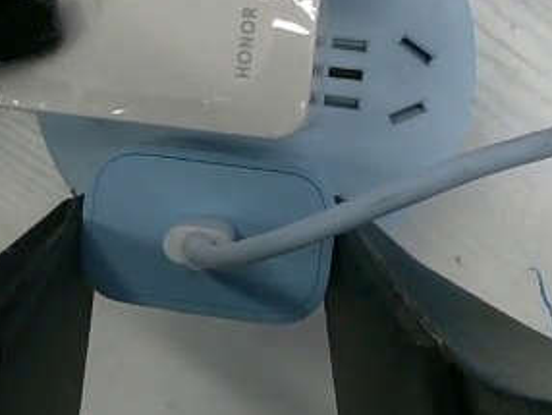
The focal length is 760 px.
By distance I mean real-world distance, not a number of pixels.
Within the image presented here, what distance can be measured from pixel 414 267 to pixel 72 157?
72 millimetres

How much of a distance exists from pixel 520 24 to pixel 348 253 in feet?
0.317

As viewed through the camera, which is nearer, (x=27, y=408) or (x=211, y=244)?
(x=27, y=408)

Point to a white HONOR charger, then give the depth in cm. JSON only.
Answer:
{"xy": [182, 49], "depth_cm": 11.2}

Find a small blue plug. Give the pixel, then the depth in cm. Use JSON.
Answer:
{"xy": [211, 232], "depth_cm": 12.3}

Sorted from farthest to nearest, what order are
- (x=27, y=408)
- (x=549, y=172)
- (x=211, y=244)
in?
1. (x=549, y=172)
2. (x=211, y=244)
3. (x=27, y=408)

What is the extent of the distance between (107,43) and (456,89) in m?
0.069

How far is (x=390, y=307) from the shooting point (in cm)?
9.5

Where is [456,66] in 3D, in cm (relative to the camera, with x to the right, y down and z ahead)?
(3.4, -2.7, 14.6)

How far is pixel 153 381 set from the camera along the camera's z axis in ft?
0.679

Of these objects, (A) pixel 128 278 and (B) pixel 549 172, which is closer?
(A) pixel 128 278

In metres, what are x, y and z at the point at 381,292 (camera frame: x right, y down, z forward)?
(0.013, 0.011, 0.101)

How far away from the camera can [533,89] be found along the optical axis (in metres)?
0.189

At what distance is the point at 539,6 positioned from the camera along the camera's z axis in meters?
0.187

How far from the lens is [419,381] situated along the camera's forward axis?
0.081m

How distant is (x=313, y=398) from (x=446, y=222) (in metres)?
0.057

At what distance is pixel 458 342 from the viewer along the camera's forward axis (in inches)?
3.29

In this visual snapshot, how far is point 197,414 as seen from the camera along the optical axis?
0.207 metres

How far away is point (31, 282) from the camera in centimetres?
10.0
